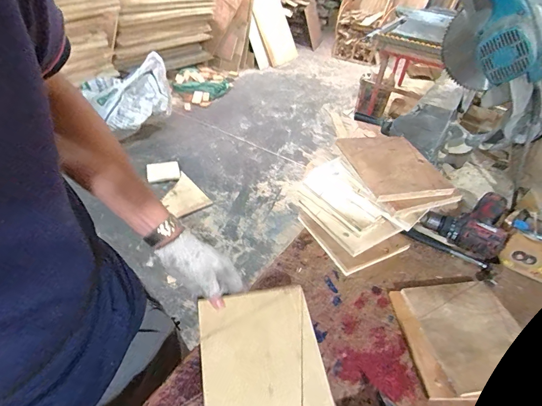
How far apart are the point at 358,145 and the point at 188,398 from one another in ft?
1.706

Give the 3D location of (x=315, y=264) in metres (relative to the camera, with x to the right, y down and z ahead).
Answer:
(0.086, 0.119, 0.630)

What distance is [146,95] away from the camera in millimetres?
2090

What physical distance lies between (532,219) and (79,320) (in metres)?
0.802

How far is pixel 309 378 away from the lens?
0.441 metres

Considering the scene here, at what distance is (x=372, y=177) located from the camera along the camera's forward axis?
0.590 metres

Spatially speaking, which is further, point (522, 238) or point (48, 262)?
point (522, 238)

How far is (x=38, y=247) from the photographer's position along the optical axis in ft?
0.887

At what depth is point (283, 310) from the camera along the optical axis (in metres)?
0.499

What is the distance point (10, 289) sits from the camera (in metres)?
0.256

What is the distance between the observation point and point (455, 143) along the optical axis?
88.6cm

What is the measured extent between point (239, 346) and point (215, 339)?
1.41 inches

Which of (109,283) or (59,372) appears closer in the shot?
(59,372)

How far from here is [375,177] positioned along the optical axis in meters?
0.589

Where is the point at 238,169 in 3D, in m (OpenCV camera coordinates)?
(-0.201, -0.207, 2.033)

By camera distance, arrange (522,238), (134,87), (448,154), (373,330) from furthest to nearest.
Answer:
(134,87), (448,154), (522,238), (373,330)

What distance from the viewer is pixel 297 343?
0.470 meters

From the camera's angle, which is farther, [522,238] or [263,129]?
[263,129]

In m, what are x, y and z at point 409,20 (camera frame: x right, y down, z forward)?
(1.014, -1.339, 2.398)

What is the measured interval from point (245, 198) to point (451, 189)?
53.22 inches

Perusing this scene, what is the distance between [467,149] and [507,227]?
1.107 feet

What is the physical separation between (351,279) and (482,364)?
0.733ft

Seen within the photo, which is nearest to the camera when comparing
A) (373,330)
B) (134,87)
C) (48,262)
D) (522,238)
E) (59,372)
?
(48,262)
